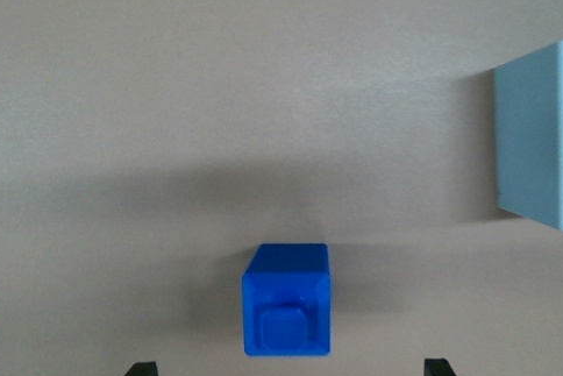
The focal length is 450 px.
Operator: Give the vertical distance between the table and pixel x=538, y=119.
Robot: Relative to the table, the height of pixel x=538, y=119 is 6.1 centimetres.
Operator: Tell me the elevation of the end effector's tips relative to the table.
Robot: To bring its tips level with the table, the hand must descend 14.4 centimetres.
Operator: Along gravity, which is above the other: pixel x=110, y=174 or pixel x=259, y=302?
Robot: Of pixel x=110, y=174 and pixel x=259, y=302, pixel x=259, y=302 is higher.
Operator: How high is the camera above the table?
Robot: The lens's height over the table is 29.1 centimetres.
